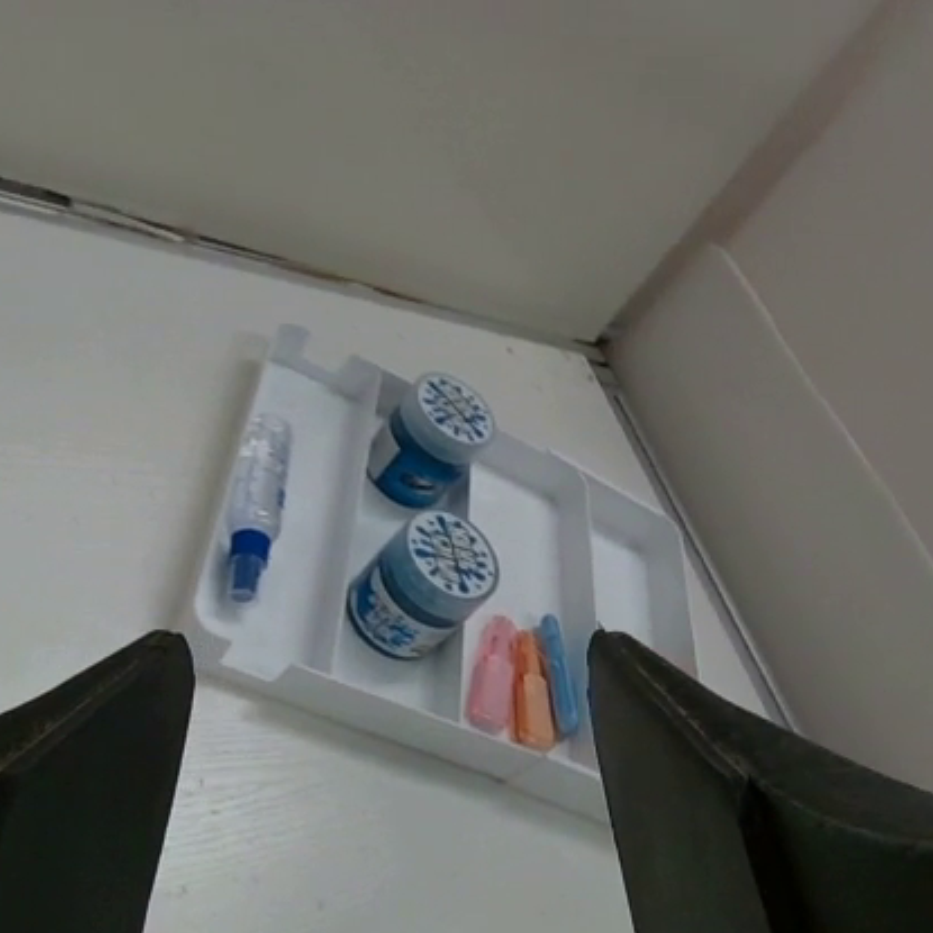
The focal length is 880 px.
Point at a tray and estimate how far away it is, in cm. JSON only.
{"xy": [587, 556], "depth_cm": 63.8}
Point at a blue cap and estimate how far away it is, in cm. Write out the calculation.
Pixel: (248, 556)
Opposite edges: (243, 602), (252, 528)
Span in the image = sqrt((252 - 243)**2 + (602 - 528)**2) = 75 px
Actual span ~ 4.2 cm
Distance = focal length * actual span / span in the image = 880 * 4.2 / 75 = 49.3 cm
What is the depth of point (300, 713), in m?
0.47
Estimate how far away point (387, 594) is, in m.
0.50
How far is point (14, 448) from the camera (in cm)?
46.8
